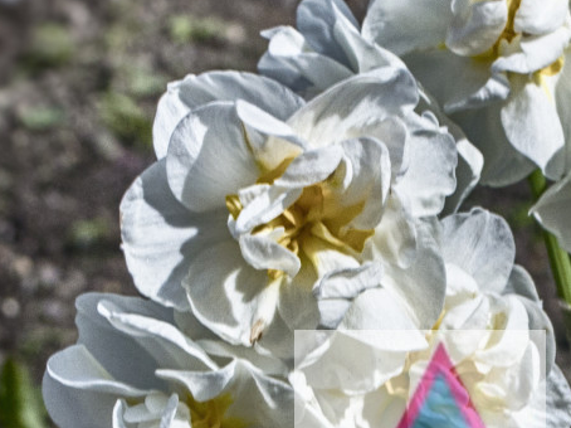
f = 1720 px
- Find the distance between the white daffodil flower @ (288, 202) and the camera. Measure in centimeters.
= 20.0
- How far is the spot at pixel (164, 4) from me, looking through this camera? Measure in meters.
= 0.530
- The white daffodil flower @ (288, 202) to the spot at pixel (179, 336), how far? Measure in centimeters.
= 2.0
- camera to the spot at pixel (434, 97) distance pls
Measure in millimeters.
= 220
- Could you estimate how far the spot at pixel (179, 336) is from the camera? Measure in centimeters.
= 20.2
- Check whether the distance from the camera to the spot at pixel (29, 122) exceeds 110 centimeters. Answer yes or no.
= No
